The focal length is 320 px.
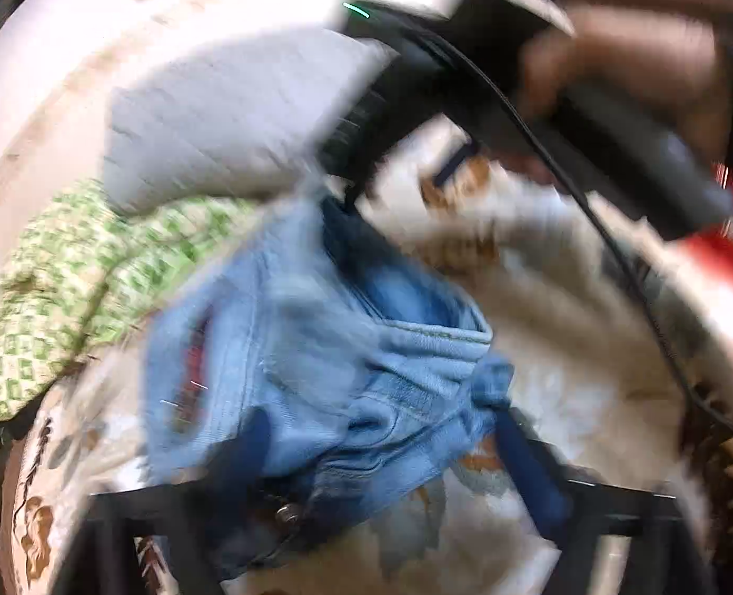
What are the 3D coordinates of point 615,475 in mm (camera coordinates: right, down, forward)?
(114, 79, 98)

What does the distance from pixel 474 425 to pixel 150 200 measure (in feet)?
1.890

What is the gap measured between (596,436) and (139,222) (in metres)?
0.608

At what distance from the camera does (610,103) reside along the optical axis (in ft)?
0.274

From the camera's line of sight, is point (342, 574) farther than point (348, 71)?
No

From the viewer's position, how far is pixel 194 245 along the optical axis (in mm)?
431

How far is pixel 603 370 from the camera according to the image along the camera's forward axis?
14.0 centimetres

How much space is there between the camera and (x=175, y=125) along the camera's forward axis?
41.2cm

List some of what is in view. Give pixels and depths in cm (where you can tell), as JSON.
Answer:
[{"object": "black cable", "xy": [645, 304]}, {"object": "leaf-patterned blanket", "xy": [566, 383], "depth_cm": 14.4}]

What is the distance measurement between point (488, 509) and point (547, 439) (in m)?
0.044

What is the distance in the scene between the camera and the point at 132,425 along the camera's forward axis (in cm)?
20.6

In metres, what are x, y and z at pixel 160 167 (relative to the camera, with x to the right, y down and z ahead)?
(-0.333, -0.218, 0.417)

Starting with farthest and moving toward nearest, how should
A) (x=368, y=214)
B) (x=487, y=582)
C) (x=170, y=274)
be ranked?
(x=170, y=274) > (x=368, y=214) > (x=487, y=582)

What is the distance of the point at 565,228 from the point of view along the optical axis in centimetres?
22.9

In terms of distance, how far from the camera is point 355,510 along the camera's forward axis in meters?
0.115

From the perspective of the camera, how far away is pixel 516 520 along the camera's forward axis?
0.337ft
